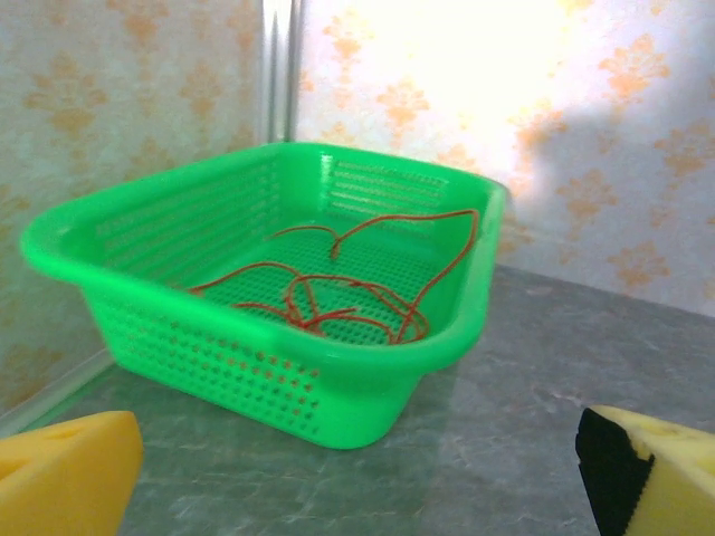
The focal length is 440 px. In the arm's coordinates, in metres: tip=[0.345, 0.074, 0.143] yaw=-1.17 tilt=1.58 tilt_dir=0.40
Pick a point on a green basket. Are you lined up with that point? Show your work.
Green basket: at (257, 363)
Going straight down, the gripper lands: below the picture
Offset right in the picture ≈ -0.041 m
Offset up in the picture ≈ 0.109 m
Picture right, in the arm's axes = (cos(yaw), sin(yaw)) = (cos(-1.17), sin(-1.17)) = (0.390, -0.921)
Picture up, in the arm's axes = (-sin(yaw), cos(yaw)) = (0.921, 0.390)
Move = offset right × picture right + offset up × picture up = -0.041 × (0.390, -0.921) + 0.109 × (0.921, 0.390) = (0.084, 0.080) m
Target = tip + move = (0.345, 0.074) + (0.084, 0.080) = (0.429, 0.154) m
Length of the move = √(0.084² + 0.080²) = 0.116 m
Lined up (within 0.02 m)? 0.116 ≥ 0.02, so no
